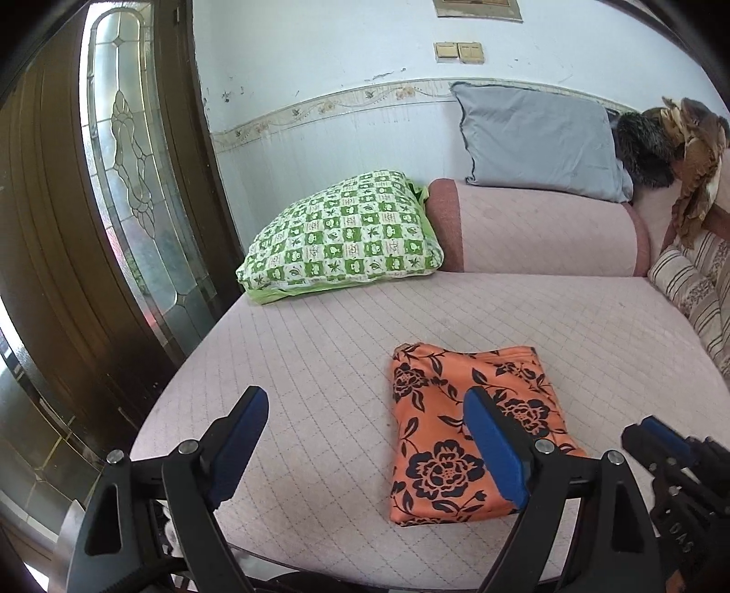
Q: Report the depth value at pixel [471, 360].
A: approx. 36.7 cm
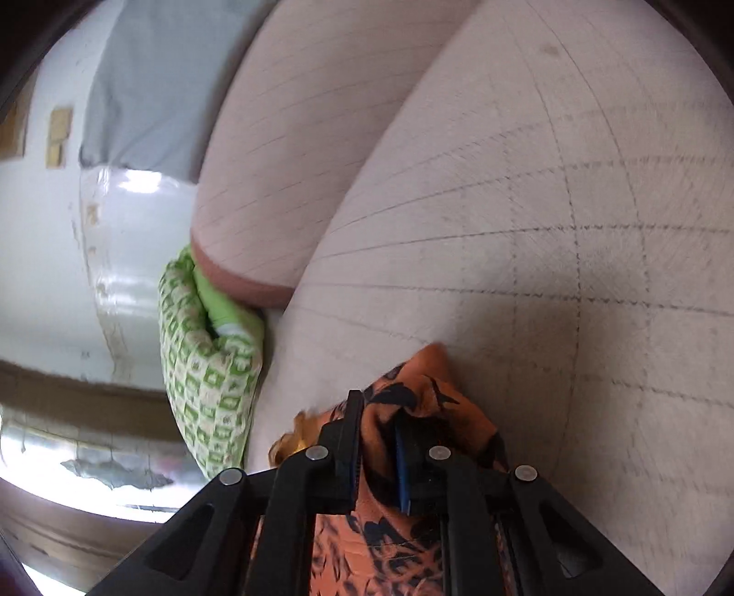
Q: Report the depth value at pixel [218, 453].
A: approx. 47.0 cm
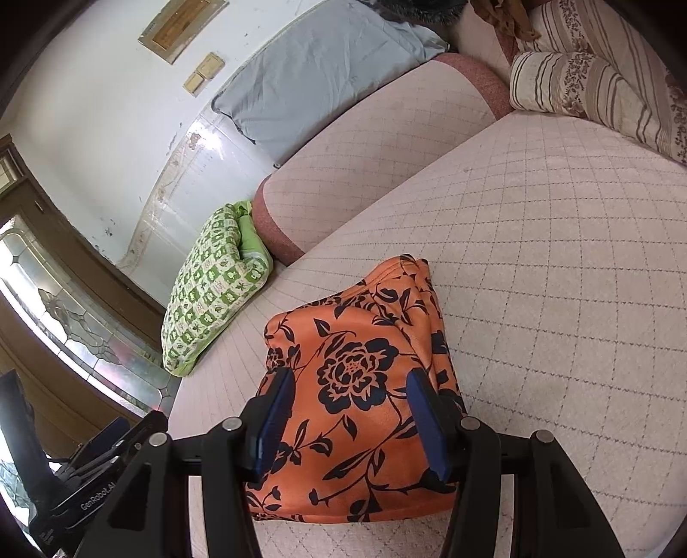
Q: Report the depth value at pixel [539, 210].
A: approx. 22.5 cm
